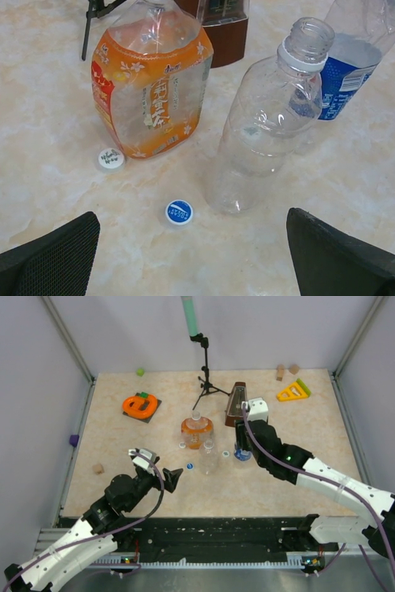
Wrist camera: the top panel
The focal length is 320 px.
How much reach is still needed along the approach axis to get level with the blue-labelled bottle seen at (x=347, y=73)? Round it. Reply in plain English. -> The gripper's remaining advance to be level with the blue-labelled bottle seen at (x=347, y=73) is 8 in.
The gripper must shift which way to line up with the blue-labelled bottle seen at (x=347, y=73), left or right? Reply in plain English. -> The blue-labelled bottle seen at (x=347, y=73) lies to the gripper's right.
